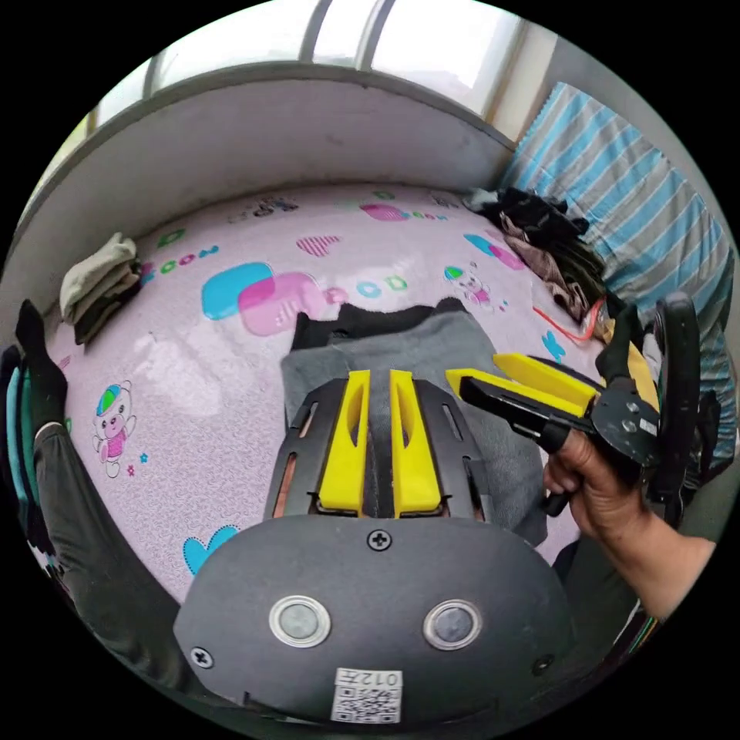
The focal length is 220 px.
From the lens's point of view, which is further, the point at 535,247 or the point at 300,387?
the point at 535,247

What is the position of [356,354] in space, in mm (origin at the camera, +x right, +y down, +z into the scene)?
(-17, -23, 227)

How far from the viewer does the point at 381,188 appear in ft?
2.091

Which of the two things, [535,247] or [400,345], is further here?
[535,247]

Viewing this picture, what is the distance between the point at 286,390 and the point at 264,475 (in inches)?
3.81

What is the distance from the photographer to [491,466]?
18.0 cm

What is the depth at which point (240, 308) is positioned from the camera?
28.1 centimetres

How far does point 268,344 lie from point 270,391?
0.068 meters

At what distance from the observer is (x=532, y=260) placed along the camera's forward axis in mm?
536

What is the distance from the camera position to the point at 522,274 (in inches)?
20.45

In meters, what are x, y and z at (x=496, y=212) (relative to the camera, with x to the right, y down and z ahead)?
(0.506, -0.667, 0.647)

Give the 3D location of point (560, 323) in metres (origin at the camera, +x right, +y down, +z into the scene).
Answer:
(0.513, -0.142, 0.444)

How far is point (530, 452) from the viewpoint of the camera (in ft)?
0.629

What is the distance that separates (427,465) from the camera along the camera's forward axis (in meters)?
0.072

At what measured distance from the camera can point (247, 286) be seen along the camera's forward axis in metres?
0.304

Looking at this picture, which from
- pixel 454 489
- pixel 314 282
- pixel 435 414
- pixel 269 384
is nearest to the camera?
pixel 454 489

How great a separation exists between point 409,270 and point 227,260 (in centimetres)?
35.8

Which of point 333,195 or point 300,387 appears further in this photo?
point 333,195

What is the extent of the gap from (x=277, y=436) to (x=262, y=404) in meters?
0.042

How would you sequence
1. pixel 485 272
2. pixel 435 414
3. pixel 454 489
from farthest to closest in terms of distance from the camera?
pixel 485 272 → pixel 435 414 → pixel 454 489

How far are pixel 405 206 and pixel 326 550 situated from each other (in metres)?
0.802

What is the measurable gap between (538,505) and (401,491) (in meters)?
0.226

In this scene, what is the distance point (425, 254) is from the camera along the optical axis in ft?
1.418
